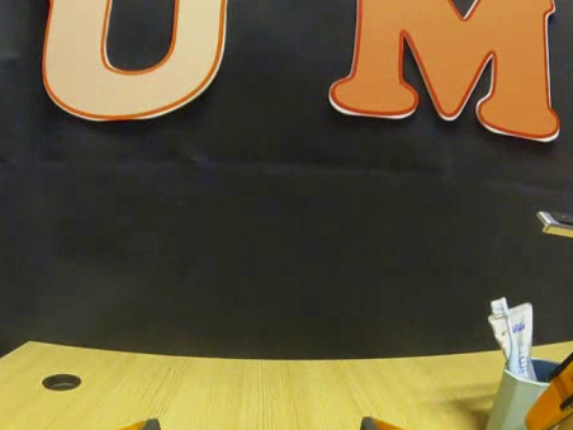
> From this vantage point, how far off is the point at [349, 38]?
Options: 0.520 m | 0.298 m | 0.098 m | 0.171 m
0.520 m
> Please compute the straight-line distance between the point at [299, 100] and the point at [259, 10].
Options: 0.164 m | 0.072 m | 0.048 m | 0.109 m
0.164 m
> Estimate the camera's range to the point at [204, 306].
Options: 1.268 m | 2.778 m | 0.578 m
0.578 m
> Compute the depth of the point at [71, 291] in camera coordinates.
Options: 0.559 m | 0.834 m
0.559 m
> Next, the distance between the point at [115, 126] and the point at [71, 291].
Options: 0.296 m | 0.167 m
0.296 m
